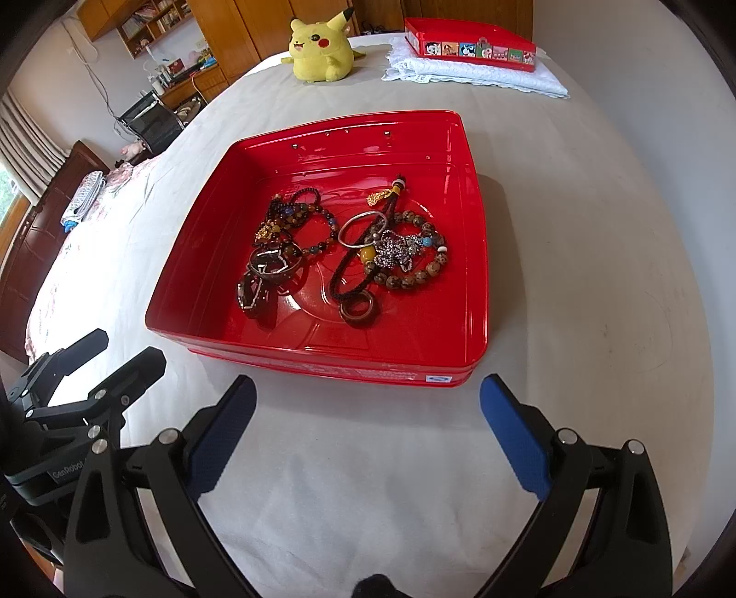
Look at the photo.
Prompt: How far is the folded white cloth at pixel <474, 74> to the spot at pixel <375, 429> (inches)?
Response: 21.5 inches

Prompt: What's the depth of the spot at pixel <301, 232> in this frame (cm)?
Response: 26.6 centimetres

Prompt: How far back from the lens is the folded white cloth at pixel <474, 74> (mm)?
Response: 349 millimetres

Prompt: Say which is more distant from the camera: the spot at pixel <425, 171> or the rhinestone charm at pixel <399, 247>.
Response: the spot at pixel <425, 171>

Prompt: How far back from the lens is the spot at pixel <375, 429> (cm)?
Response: 18.1 centimetres

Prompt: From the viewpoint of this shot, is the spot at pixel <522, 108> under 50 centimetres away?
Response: yes

